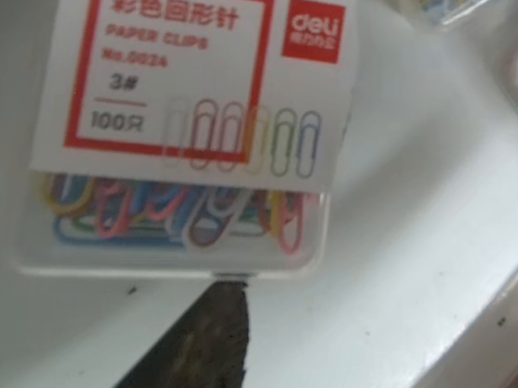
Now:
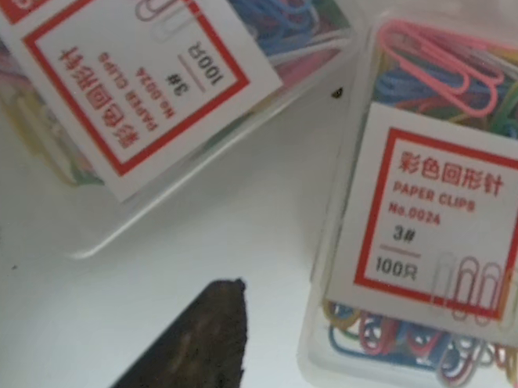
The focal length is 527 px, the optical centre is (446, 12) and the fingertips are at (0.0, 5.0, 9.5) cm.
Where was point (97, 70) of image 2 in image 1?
out of view
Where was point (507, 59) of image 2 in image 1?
out of view
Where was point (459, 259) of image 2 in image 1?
[194, 102]
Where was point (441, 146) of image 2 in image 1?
out of view
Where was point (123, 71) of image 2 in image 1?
out of view
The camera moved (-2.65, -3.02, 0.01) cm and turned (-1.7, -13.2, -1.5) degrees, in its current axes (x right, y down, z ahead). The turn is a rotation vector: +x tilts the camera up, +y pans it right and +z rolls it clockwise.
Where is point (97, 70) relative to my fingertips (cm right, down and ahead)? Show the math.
Same point in image 1: out of view, so can't triangulate
Estimated depth ≈ 9.2 cm
Right of the camera = (x - centre x) × depth / focal length = (97 - 446) × 9.2 / 527 = -6.1 cm
Down from the camera = (y - centre y) × depth / focal length = (70 - 12) × 9.2 / 527 = 1.0 cm
From the fingertips = (right, down, depth) - fingertips = (-6.1, 1.0, 9.2) - (0.0, 5.0, 9.5) = (-6.1, -4.0, -0.3) cm
Is that point where the fingertips would close? no
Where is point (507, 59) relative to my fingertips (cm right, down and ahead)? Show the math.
Same point in image 1: out of view, so can't triangulate
Estimated depth ≈ 10.4 cm
Right of the camera = (x - centre x) × depth / focal length = (507 - 446) × 10.4 / 527 = 1.2 cm
Down from the camera = (y - centre y) × depth / focal length = (59 - 12) × 10.4 / 527 = 0.9 cm
From the fingertips = (right, down, depth) - fingertips = (1.2, 0.9, 10.4) - (0.0, 5.0, 9.5) = (1.2, -4.1, 0.9) cm
Is that point where the fingertips would close? no
